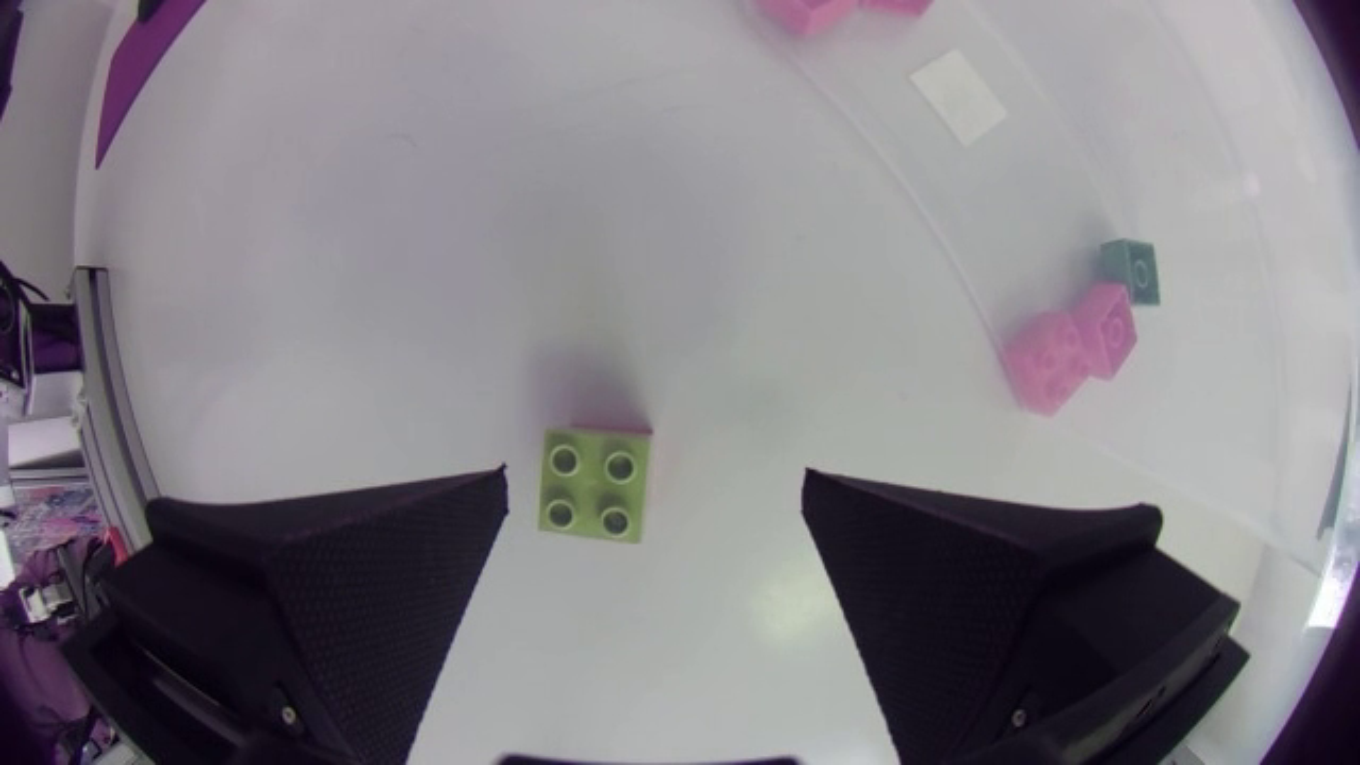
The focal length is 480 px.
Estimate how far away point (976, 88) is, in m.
0.164
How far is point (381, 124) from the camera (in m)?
0.175
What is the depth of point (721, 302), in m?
0.174
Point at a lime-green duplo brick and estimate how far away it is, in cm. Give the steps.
Pixel: (591, 498)
Edge pixels: (543, 480), (645, 489)
Size in the image = √((645 - 543)² + (489 - 480)²) = 102 px
Actual size ≈ 3.1 cm
Depth = focal length × actual size / size in the image = 480 × 3.1 / 102 = 14.6 cm
